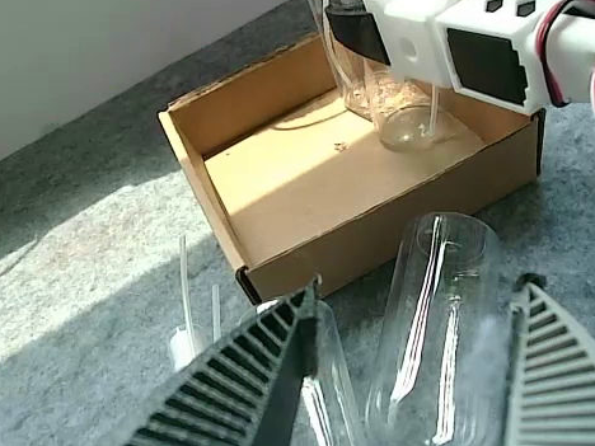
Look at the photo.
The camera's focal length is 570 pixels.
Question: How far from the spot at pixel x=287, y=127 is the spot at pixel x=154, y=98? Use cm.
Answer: 13.2

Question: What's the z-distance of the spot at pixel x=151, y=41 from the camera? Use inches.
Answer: 17.6

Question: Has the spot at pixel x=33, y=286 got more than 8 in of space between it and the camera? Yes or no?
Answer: Yes.

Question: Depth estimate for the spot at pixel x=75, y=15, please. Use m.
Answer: 0.414

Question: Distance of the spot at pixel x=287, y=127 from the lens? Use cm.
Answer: 35.8

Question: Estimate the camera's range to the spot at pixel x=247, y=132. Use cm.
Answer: 36.6

